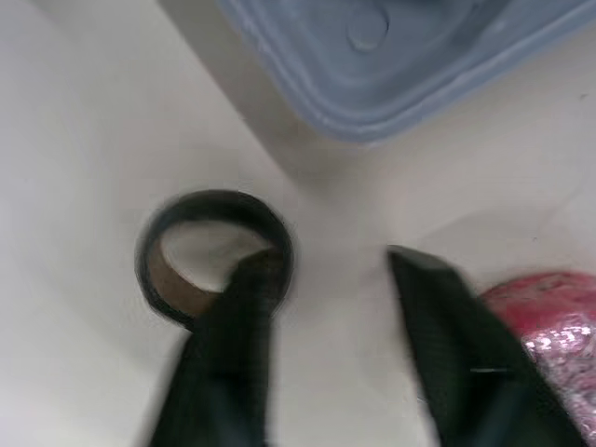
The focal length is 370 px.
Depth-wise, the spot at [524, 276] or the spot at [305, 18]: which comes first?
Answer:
The spot at [305, 18].
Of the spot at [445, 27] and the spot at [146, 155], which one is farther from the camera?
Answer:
The spot at [146, 155].
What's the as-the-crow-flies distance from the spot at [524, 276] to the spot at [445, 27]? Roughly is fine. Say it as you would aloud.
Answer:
Seven centimetres.
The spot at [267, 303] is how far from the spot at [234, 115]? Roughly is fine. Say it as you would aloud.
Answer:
Four centimetres.
